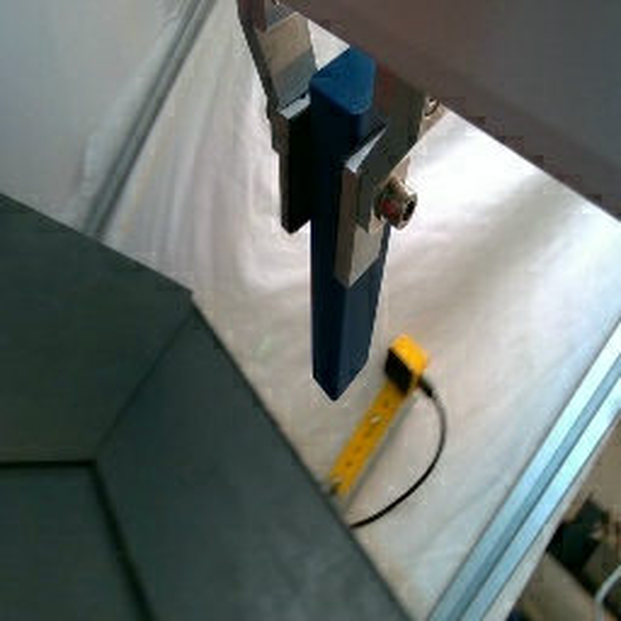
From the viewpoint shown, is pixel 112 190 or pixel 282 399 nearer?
pixel 282 399

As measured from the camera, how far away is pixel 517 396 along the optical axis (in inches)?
18.40

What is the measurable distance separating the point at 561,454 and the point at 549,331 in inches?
4.60

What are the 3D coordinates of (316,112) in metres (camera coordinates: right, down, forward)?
(0.004, -0.045, 0.113)

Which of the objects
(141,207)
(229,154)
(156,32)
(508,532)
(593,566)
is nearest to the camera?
(508,532)

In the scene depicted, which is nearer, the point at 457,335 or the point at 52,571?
the point at 52,571

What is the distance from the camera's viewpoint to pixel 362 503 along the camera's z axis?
0.54 m

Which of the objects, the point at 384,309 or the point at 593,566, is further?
the point at 593,566

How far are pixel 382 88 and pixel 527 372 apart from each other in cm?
47.3

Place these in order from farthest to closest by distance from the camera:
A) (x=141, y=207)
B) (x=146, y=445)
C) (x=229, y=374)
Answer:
(x=141, y=207) → (x=229, y=374) → (x=146, y=445)

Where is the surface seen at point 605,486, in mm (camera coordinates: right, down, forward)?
(2820, 1216, 3515)

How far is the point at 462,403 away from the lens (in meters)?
0.49

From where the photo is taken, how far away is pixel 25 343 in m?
0.41

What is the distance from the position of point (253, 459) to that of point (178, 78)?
72.3 cm

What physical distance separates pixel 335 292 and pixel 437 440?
41.5 centimetres

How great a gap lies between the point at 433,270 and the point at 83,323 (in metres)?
0.47

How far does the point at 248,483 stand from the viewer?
461mm

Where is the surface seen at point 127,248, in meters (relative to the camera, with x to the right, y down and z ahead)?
(-0.394, -0.108, 0.846)

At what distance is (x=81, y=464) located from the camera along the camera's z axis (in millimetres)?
455

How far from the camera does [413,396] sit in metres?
0.53

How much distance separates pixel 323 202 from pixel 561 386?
44.7cm

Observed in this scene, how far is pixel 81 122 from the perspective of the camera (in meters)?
0.86

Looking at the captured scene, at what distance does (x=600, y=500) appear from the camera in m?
3.50
